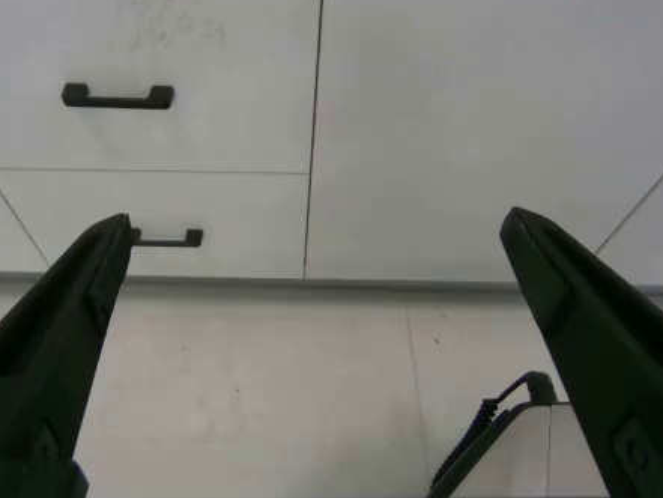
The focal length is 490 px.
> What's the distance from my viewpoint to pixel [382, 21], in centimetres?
approximately 41.8 centimetres
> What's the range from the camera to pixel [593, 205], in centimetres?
approximately 61.3 centimetres
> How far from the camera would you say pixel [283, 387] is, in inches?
approximately 28.3 inches
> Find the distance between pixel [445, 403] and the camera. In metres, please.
approximately 0.730 metres
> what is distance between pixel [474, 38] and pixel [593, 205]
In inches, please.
approximately 11.3 inches
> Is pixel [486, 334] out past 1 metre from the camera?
no
